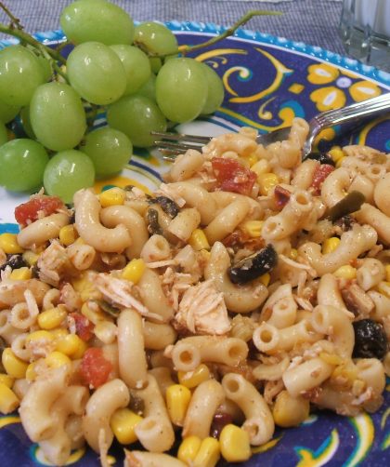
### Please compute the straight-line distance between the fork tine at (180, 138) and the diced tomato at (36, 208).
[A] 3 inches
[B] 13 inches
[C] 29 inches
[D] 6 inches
A

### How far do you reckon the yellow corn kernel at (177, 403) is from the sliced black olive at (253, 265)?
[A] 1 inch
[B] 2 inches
B

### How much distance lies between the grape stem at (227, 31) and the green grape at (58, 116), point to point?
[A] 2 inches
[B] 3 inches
B

